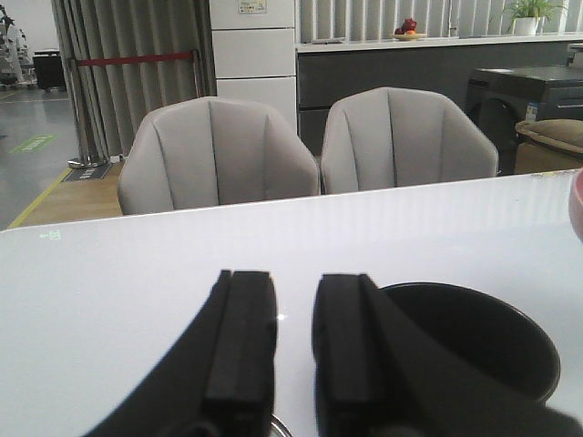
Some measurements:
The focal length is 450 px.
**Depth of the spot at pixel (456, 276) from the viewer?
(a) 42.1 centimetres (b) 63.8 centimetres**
b

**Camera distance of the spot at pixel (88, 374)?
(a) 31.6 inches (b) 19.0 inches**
b

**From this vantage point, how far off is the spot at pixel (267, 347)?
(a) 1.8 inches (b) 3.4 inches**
b

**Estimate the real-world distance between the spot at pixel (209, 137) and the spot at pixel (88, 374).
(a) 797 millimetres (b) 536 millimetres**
a

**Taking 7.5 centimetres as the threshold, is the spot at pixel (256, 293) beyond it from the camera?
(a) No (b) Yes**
b

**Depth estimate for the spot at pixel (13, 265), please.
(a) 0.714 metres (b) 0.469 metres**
a

